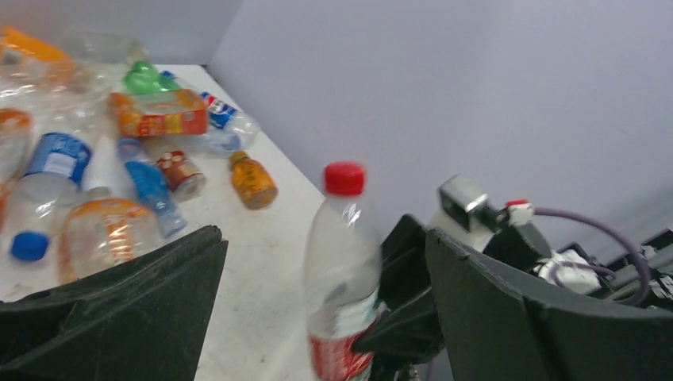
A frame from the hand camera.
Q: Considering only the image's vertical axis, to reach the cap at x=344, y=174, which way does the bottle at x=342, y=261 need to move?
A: up
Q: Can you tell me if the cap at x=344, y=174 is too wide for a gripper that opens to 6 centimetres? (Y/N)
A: N.
